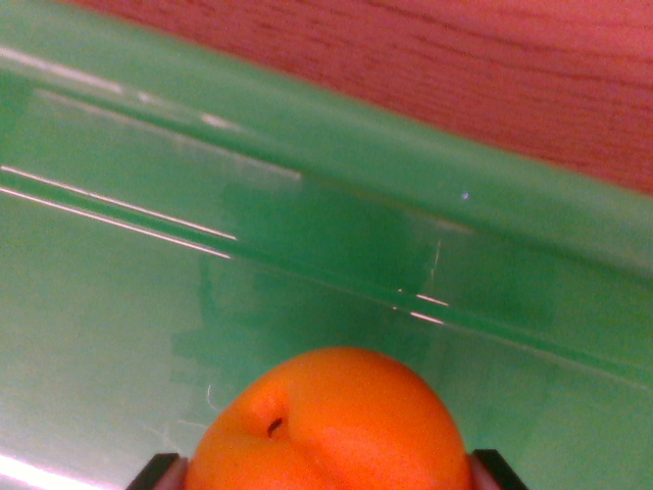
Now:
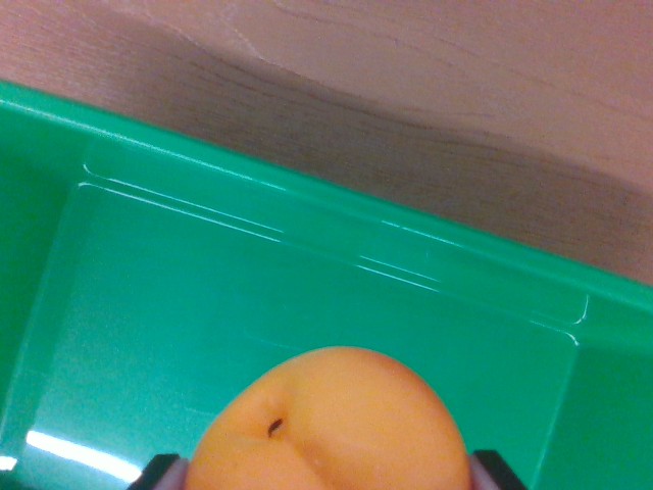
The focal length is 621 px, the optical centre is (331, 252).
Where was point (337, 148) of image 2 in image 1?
[372, 89]
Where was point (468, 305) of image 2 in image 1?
[621, 387]
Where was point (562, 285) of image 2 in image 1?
out of view
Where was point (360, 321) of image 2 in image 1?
hidden
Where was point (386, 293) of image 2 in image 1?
[465, 364]
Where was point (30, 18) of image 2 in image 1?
out of view
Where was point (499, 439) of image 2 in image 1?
out of view
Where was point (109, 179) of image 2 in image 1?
out of view
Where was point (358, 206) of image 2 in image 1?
[493, 190]
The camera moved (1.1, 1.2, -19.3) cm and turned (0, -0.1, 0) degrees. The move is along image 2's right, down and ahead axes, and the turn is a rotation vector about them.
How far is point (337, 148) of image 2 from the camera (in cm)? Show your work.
Match in image 1: (372, 89)
Lens distortion: small
Without the rotation = (372, 89) rotated by (0, 0.1, 0) degrees = (373, 89)
Parallax in y = 89 - 148 = -59 px
Pixels from centre = 89 - 252 = -163 px
Depth = (focal length * move down - pixels from centre * move ahead) / parallax = (621 * 1.2 - (-163) * (-19.3)) / (-59) = (745.2 - 3145.9) / (-59) = -2400.7 / (-59) = 40.7 cm
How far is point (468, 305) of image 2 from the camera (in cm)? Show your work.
Match in image 1: (621, 387)
Lens distortion: small
Without the rotation = (621, 387) rotated by (0, 0.1, 0) degrees = (622, 387)
Parallax in x = 622 - 468 = 154 px
Pixels from centre = 622 - 331 = 291 px
Depth = (focal length * move right - pixels from centre * move ahead) / parallax = (621 * 1.1 - 291 * (-19.3)) / 154 = (683.1 - (-5616.3)) / 154 = 6299.4 / 154 = 40.9 cm
